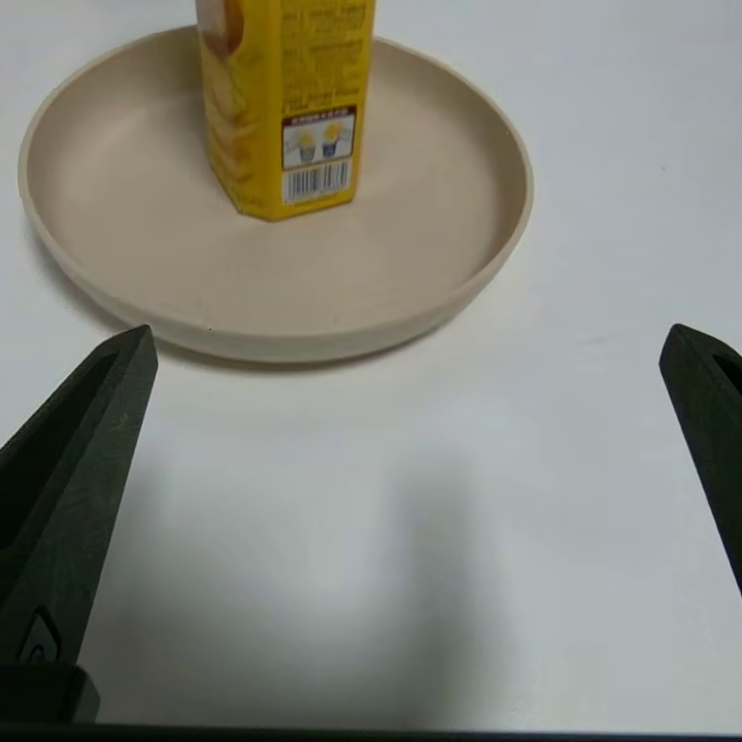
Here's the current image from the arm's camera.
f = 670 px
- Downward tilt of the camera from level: 52°
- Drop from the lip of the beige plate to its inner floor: 3.0 centimeters
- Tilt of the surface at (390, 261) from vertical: 86°
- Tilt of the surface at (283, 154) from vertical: 2°
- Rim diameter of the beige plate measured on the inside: 20.7 centimeters
